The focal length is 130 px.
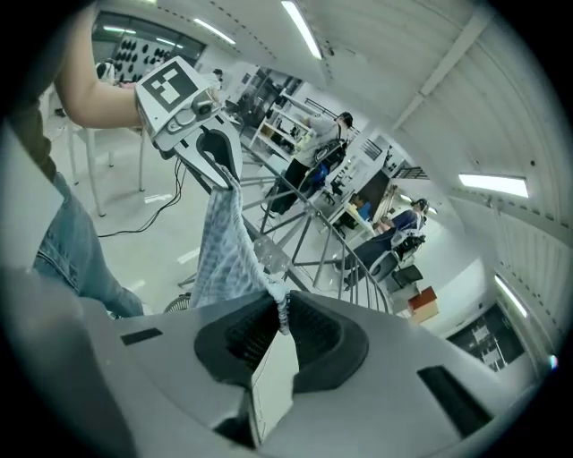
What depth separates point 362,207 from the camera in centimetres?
250.3

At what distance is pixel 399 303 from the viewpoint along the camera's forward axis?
2.331 metres

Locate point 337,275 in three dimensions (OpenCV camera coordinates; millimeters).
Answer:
(808, 808, 2017)

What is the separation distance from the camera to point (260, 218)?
6.163 feet

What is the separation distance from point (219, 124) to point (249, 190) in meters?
2.283

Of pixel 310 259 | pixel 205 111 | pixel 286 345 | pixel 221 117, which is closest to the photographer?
pixel 205 111

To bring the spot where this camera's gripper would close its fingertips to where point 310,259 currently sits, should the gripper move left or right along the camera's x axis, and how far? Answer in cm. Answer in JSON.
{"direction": "right", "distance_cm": 34.9}

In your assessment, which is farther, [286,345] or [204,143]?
[286,345]

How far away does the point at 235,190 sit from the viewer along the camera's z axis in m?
0.197

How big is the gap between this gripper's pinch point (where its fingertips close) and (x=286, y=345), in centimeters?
121.6

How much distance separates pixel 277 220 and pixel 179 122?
198.0 cm

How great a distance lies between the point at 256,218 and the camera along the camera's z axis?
1.837 m

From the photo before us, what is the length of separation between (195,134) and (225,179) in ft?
0.260

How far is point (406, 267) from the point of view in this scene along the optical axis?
2.365 metres

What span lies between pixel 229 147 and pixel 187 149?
0.200 ft

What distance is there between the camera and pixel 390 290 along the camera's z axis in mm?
2908

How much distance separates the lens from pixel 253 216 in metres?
1.830

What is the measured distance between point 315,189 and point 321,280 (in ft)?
4.035

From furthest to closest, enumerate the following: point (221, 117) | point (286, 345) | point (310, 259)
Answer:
point (310, 259) → point (286, 345) → point (221, 117)

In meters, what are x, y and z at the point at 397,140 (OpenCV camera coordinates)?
(2.527, -1.931, 2.240)

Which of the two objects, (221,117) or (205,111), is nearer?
(205,111)

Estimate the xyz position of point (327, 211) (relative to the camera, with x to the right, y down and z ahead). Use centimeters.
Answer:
(112.1, -39.3, 363.2)

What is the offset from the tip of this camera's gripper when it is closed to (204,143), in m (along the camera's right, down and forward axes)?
(-0.121, -0.181, 0.065)

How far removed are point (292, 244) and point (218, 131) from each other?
1.810 meters

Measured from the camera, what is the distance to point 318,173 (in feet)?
5.188

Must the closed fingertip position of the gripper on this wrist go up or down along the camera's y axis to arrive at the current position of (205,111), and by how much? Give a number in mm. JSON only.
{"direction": "up", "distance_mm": 212}

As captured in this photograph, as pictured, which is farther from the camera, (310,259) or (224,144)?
(310,259)
